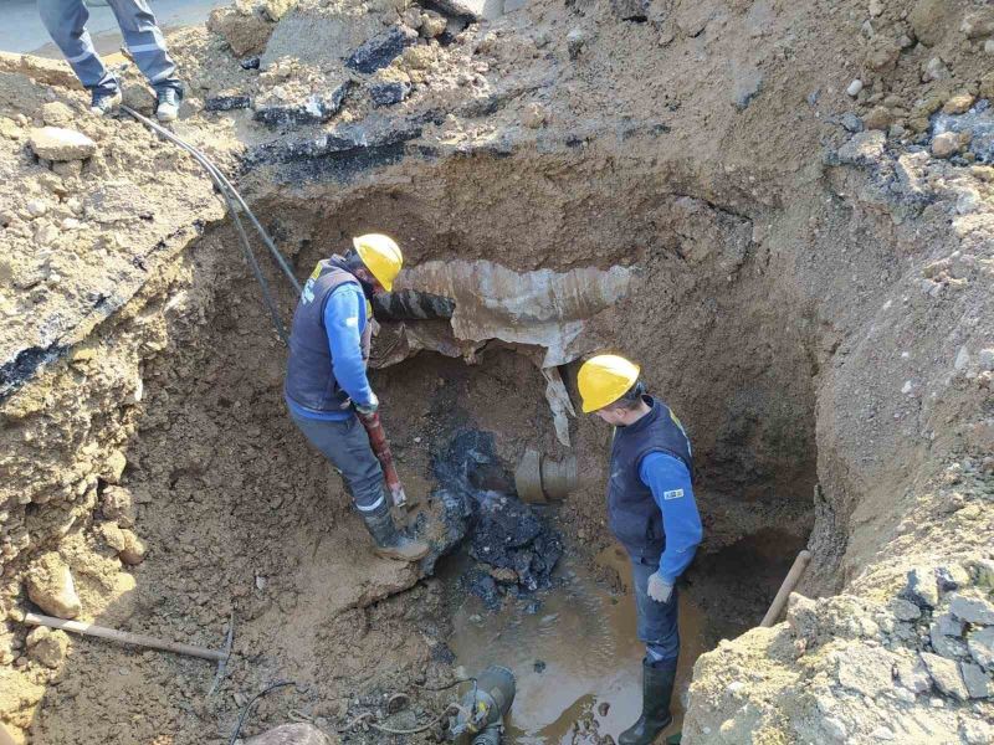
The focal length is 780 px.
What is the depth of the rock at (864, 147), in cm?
348.2
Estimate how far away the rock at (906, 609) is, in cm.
208.8
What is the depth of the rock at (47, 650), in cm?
352.7
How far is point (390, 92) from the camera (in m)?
4.65
